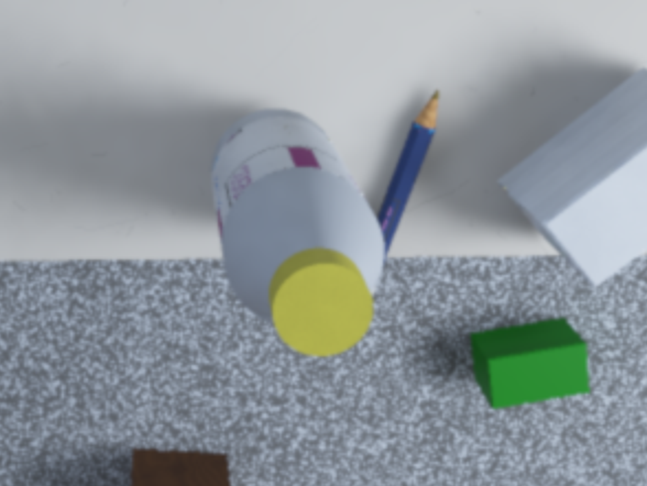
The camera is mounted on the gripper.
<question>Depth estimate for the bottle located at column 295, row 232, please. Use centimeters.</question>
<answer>Estimated at 32.6 cm.</answer>
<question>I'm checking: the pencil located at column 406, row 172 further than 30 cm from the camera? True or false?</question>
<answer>true</answer>
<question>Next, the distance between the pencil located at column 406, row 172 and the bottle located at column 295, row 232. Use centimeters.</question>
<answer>Straight line: 12.6 cm.</answer>
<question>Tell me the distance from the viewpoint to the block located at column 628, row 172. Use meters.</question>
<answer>Close to 0.405 m.</answer>
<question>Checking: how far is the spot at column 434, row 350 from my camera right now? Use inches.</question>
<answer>Estimated at 19.2 in.</answer>
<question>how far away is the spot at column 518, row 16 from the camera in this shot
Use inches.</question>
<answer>Somewhere near 17.1 in.</answer>
